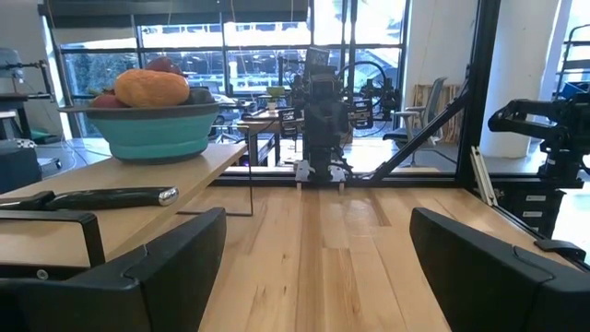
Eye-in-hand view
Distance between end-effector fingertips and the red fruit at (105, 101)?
Approximately 0.389 m.
